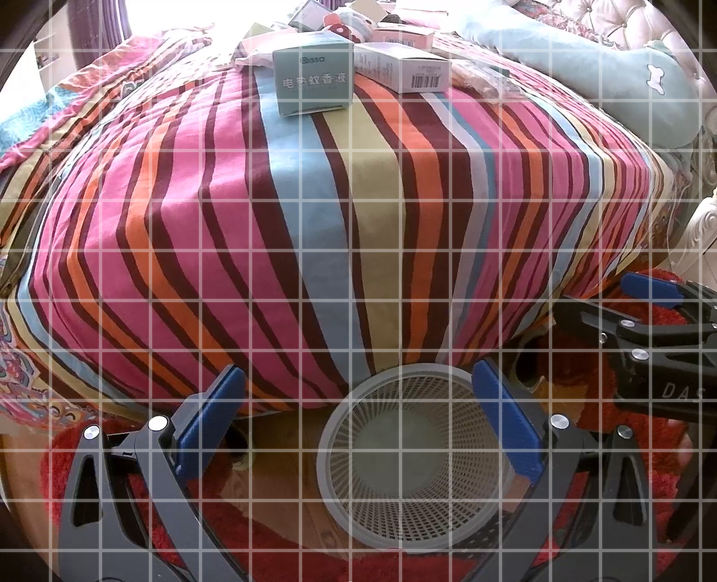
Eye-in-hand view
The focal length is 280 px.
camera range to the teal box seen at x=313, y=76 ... 11.8 centimeters.
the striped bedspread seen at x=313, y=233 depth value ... 14.1 centimeters.
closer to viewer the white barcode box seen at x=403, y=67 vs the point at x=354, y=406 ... The white barcode box seen at x=403, y=67.
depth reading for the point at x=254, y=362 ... 20.9 centimeters.
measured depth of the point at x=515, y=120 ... 16.5 centimeters.
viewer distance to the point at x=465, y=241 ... 17.9 centimeters.
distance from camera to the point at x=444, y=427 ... 35.6 centimeters.
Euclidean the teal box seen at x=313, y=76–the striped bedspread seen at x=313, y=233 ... 9.2 centimeters.
